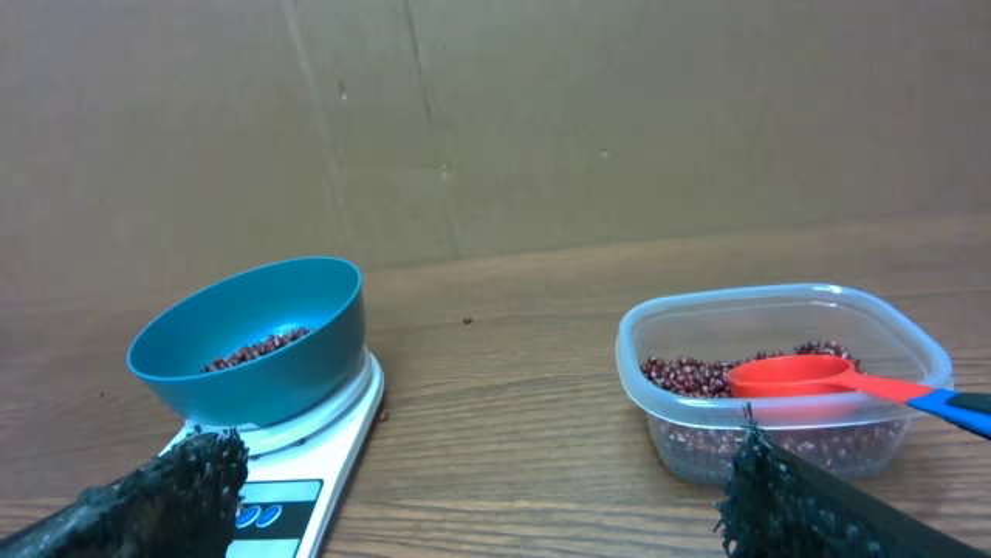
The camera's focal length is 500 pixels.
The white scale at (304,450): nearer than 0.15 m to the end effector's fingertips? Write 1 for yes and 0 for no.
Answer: 0
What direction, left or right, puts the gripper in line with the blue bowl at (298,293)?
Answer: left
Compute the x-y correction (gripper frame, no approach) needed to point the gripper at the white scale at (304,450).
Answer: 0.129 m to the left, 0.179 m down
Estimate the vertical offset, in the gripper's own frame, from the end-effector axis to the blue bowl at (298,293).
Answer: 0.129 m down
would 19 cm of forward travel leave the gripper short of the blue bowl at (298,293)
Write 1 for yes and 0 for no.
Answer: 1
